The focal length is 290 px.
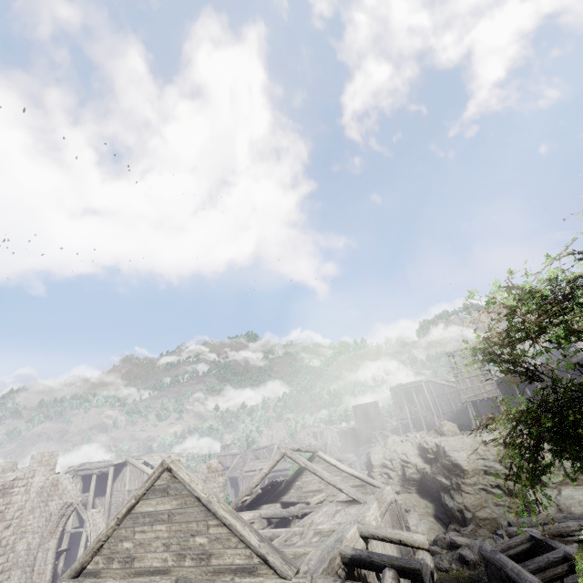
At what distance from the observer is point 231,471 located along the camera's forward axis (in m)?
47.4

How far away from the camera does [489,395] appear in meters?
30.5

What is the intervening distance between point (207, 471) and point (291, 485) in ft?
20.1

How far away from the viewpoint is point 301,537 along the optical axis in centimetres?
1106

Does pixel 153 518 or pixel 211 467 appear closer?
pixel 153 518

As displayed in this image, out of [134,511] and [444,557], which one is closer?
[134,511]

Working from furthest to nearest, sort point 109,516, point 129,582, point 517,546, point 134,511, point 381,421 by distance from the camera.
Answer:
1. point 381,421
2. point 109,516
3. point 517,546
4. point 134,511
5. point 129,582

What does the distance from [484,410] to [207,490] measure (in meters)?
42.3

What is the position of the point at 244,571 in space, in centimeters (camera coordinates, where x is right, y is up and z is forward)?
(-126, -751, 782)

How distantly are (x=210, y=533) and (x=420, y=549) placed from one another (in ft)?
23.3

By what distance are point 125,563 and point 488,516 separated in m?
22.7

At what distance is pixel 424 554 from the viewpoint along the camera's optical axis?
962 cm

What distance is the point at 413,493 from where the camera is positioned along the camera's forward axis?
25.7 m

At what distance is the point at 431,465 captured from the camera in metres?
25.2

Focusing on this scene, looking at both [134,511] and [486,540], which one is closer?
[134,511]

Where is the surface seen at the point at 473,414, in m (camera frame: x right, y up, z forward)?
(19.22, -12.96, 30.83)

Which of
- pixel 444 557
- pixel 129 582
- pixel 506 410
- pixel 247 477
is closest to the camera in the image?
pixel 506 410

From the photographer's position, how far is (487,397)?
30531 mm

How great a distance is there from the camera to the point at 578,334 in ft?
9.86

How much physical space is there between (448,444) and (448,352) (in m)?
12.2

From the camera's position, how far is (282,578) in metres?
7.38

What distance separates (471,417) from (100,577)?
33.3 metres

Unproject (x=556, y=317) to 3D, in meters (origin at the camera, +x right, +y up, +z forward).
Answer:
(2.77, -0.27, 3.06)
